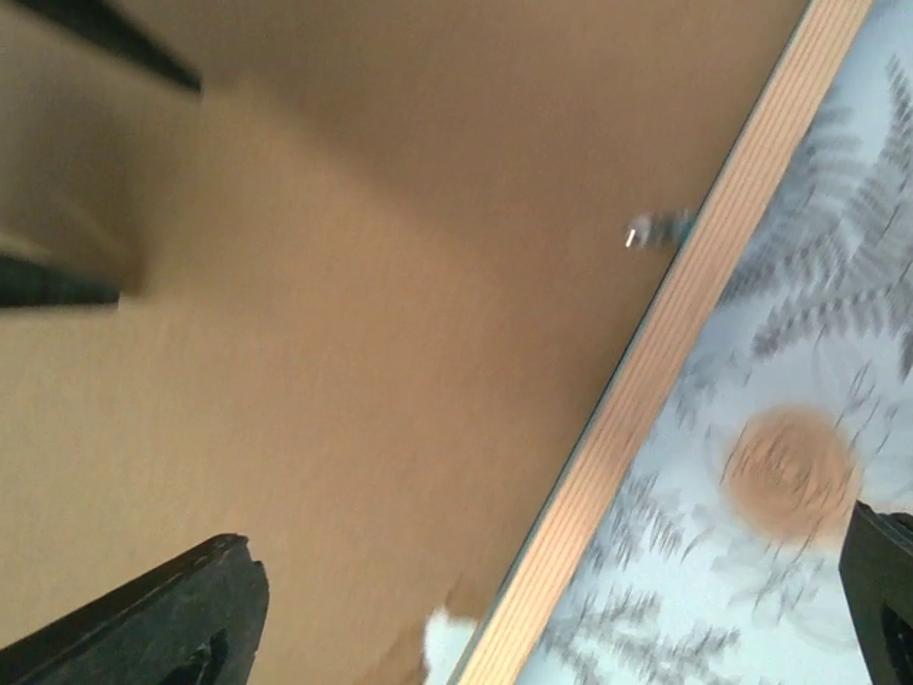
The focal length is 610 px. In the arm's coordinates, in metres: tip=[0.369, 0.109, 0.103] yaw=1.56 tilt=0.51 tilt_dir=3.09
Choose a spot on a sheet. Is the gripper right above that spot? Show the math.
Sheet: pixel (906, 381)
Spot straight below the gripper: (551, 484)
Gap right in the picture ~ 0.109 m
Gap up in the picture ~ 0.029 m
Picture right, in the arm's axes = (cos(yaw), sin(yaw)) = (cos(1.56), sin(1.56)) = (0.011, 1.000)
Picture up, in the arm's axes = (-sin(yaw), cos(yaw)) = (-1.000, 0.011)
Move = gap right * picture right + gap up * picture up = 0.109 * (0.011, 1.000) + 0.029 * (-1.000, 0.011) = (-0.028, 0.109) m
Target = tip + move = (0.369, 0.109) + (-0.028, 0.109) = (0.341, 0.218) m
Length of the move = sqrt((-0.028)**2 + 0.109**2) = 0.113 m
Lined up (within 0.02 m)? 0.113 >= 0.02, so no
